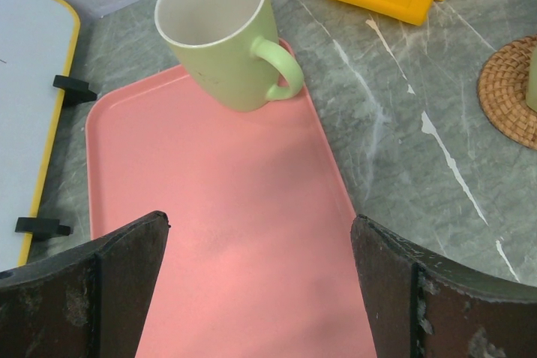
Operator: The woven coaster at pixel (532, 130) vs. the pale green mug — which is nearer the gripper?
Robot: The pale green mug.
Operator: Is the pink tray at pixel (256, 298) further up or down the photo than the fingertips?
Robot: Down.
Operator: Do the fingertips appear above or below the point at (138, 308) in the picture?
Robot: Above.
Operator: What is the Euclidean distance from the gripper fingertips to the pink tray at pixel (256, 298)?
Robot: Roughly 0.122 metres.
